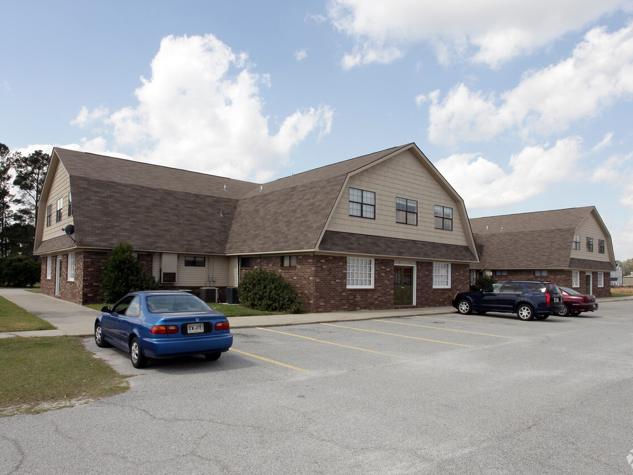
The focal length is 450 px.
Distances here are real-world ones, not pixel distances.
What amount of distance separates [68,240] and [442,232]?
1955 cm

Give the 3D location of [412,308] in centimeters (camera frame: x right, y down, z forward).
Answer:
(495, 368, 2331)

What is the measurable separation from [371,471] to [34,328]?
11.8 m

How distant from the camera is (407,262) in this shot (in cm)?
2362

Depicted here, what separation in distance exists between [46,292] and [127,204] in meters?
10.2

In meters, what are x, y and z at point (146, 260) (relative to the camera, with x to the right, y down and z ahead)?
(-8.36, 1.15, 22.30)

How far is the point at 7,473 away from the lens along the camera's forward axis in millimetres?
4106

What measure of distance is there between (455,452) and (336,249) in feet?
49.0

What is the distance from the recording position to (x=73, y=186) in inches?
852

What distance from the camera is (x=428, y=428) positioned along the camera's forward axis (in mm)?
5357

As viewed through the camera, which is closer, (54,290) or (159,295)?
(159,295)

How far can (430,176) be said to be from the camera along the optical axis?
25.2 m

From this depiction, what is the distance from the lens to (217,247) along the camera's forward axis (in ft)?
80.6

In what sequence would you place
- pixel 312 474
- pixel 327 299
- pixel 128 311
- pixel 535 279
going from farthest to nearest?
pixel 535 279 → pixel 327 299 → pixel 128 311 → pixel 312 474

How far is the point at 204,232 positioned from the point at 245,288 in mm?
5602

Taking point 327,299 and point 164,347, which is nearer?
point 164,347

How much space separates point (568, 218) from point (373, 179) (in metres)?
24.6

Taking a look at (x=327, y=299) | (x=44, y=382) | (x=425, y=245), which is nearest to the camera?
(x=44, y=382)

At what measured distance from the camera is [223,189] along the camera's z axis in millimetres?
29211

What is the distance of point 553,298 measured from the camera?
61.7 ft

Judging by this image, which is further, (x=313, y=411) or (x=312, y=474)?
(x=313, y=411)

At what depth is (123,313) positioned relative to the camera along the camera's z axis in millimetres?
9523

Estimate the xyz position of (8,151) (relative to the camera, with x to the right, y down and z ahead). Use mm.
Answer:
(-38035, -10660, 56121)
